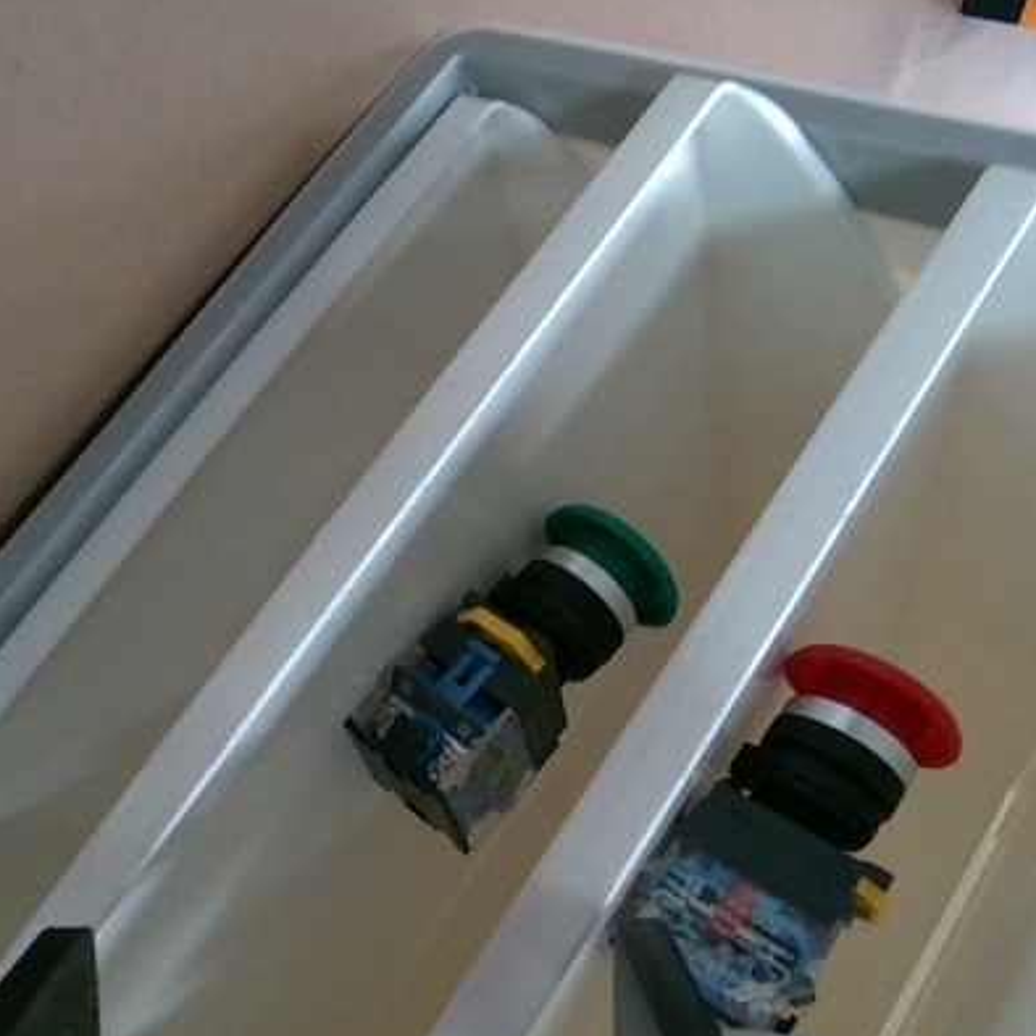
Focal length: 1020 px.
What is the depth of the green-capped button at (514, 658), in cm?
22.2
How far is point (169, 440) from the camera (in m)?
0.236
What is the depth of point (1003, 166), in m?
0.191
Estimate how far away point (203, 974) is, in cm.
20.6
